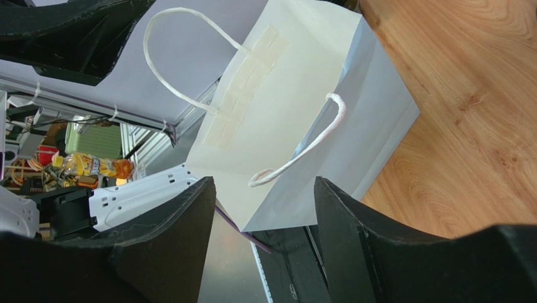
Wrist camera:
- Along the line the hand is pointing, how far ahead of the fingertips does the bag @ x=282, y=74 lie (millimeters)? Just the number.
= 197
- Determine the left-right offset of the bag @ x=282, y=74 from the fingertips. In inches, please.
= right 0.8
